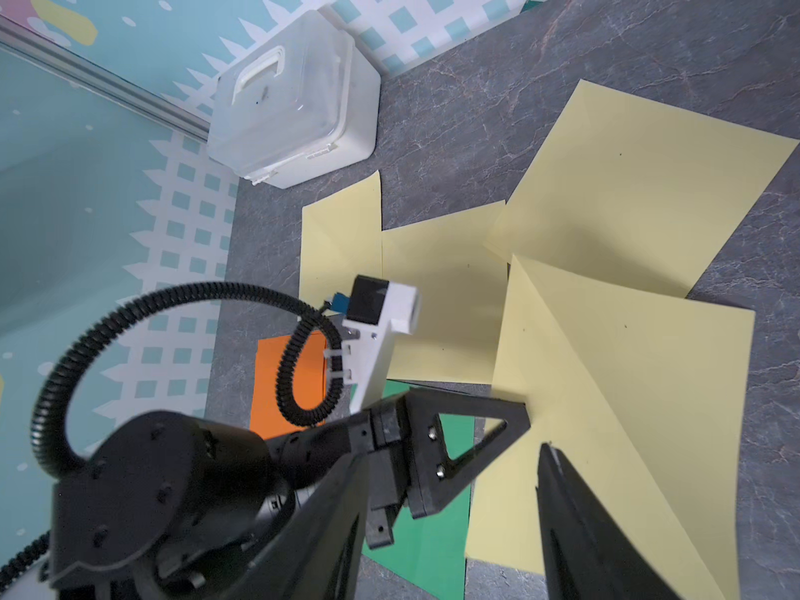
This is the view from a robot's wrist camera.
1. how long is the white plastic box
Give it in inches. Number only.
10.9
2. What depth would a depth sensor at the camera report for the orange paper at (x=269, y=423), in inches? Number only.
22.0
